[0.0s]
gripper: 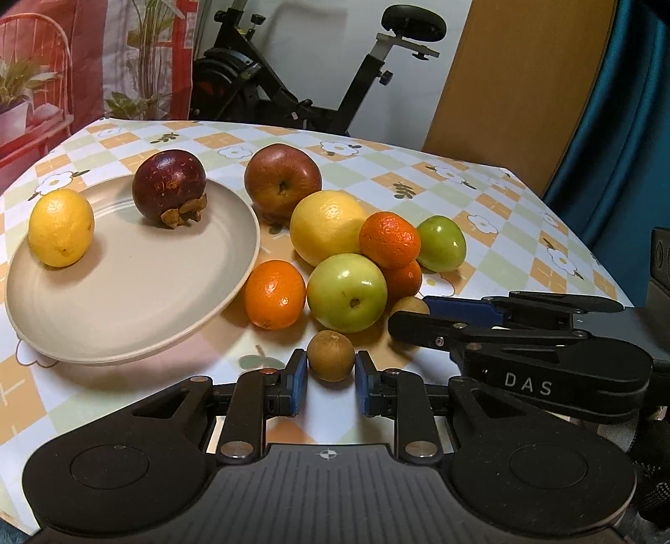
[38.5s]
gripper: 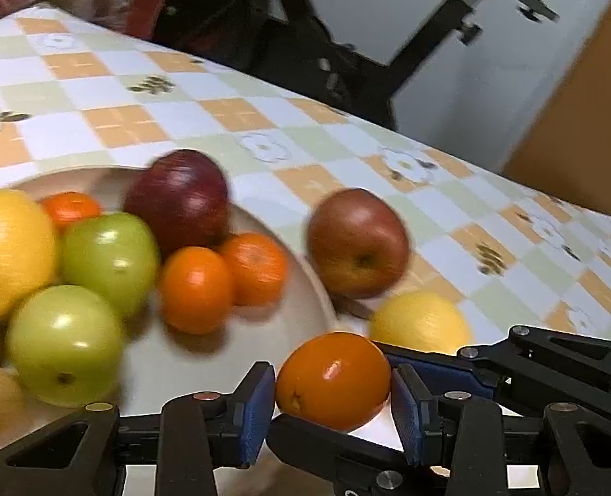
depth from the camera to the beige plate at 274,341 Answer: 24.5 cm
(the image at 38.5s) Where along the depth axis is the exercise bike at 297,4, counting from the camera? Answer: 103.9 cm
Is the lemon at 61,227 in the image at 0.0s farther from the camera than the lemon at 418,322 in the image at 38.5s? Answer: no
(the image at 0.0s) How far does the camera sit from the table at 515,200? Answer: 45.6 cm
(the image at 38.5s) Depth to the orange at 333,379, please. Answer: 14.9 cm
